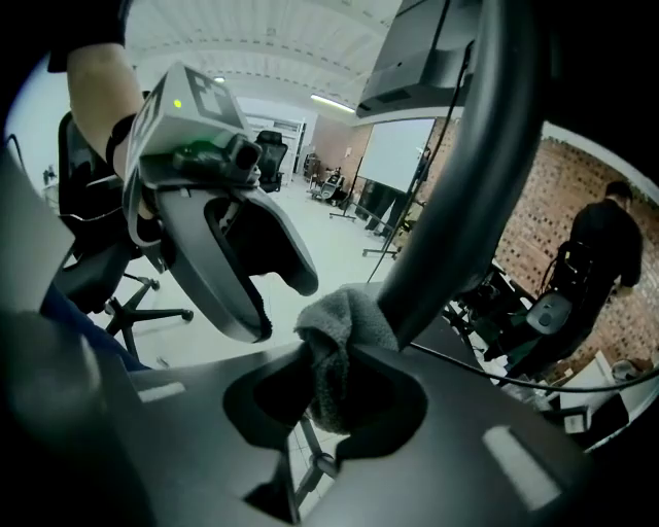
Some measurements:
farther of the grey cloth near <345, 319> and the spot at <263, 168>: spot at <263, 168>
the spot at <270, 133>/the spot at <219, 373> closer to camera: spot at <219, 373>
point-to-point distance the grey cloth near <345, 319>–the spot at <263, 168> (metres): 2.4
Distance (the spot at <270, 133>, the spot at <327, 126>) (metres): 3.5
